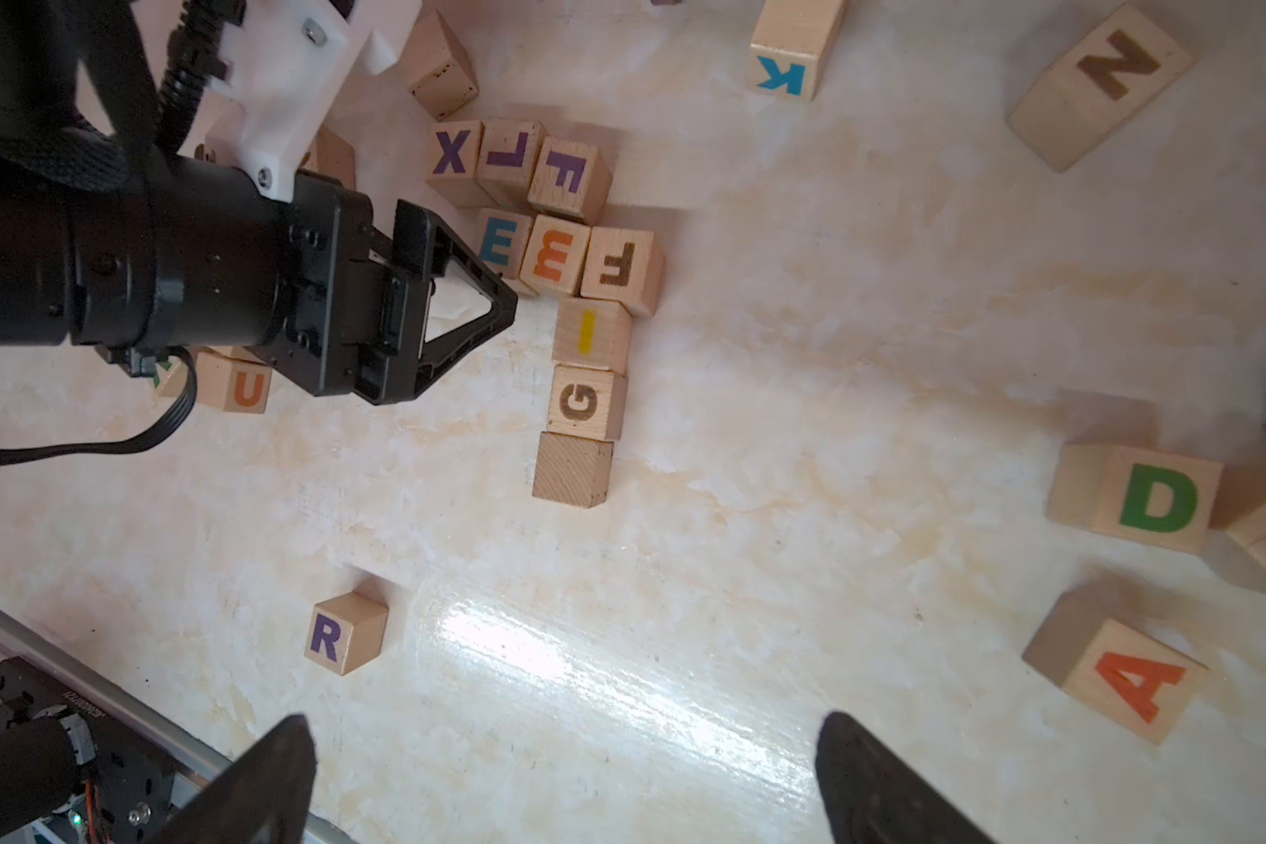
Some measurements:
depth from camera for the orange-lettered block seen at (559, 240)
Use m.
0.242 meters
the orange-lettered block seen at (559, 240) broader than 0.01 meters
Yes
